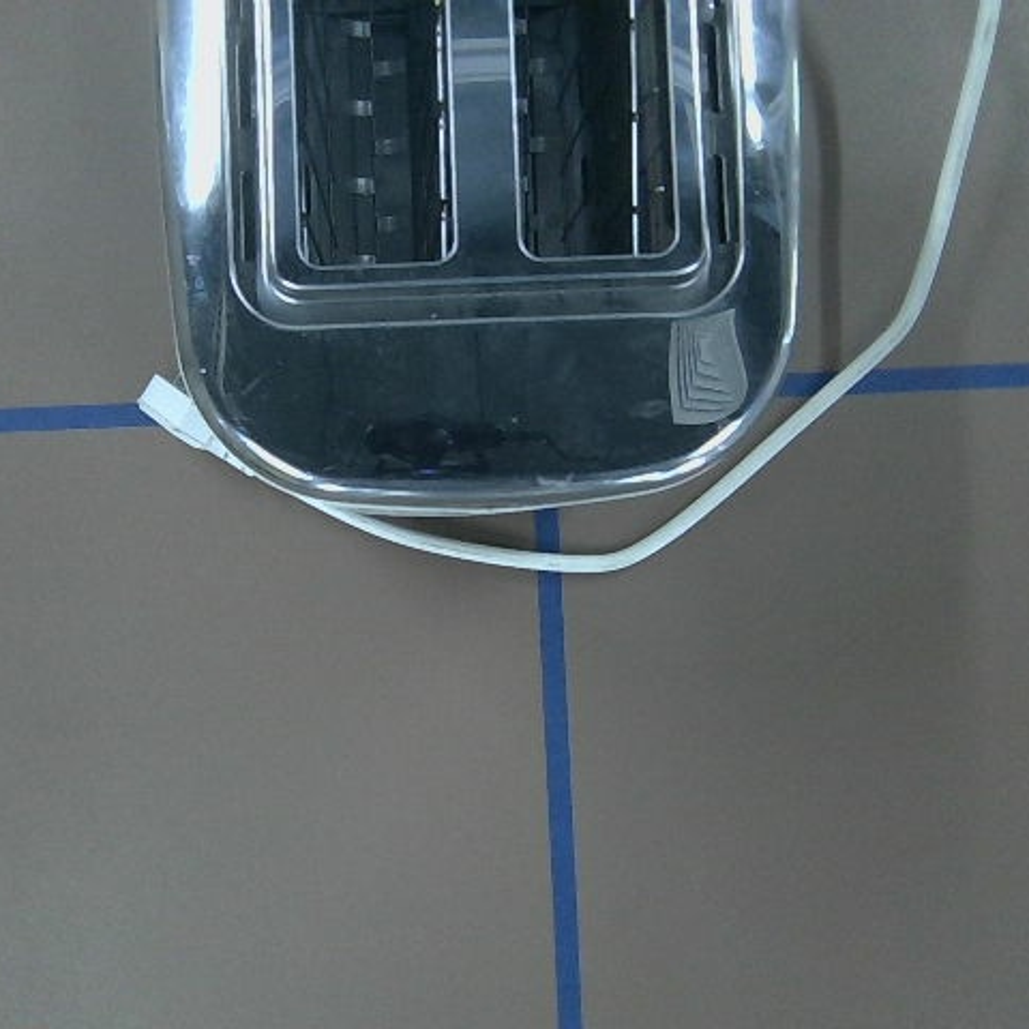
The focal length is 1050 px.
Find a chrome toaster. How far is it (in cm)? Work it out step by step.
Location: (479, 234)
Endpoints: (172, 284), (800, 284)
Apparent size = 800 - 172 = 628 px
Actual size ≈ 14.5 cm
Distance = focal length × actual size / apparent size = 1050 × 14.5 / 628 = 24.2 cm
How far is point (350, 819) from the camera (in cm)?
42.2
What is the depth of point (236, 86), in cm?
24.2
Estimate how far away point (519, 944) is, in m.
0.422
